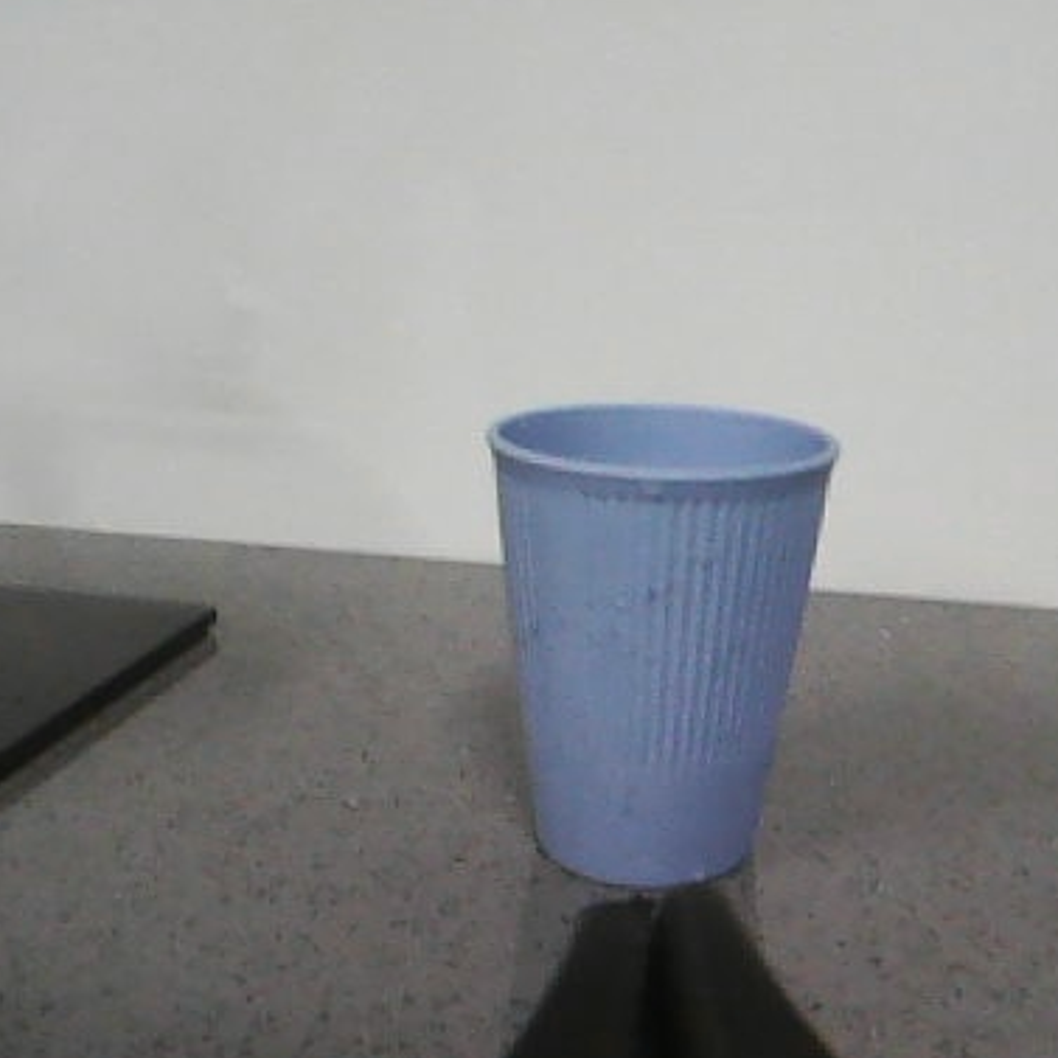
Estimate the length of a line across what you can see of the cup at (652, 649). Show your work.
Actual span ≈ 6.6 cm
Edge pixels: (514, 649), (795, 649)
Span in the image = 795 - 514 = 281 px
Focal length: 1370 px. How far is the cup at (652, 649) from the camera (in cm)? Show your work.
Depth = focal length * actual span / span in the image = 1370 * 6.6 / 281 = 32.2 cm
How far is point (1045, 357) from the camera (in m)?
0.537
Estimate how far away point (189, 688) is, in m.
0.447
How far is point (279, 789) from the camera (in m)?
0.379
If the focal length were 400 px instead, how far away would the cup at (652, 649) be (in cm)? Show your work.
Depth = focal length * actual span / span in the image = 400 * 6.6 / 281 = 9.4 cm
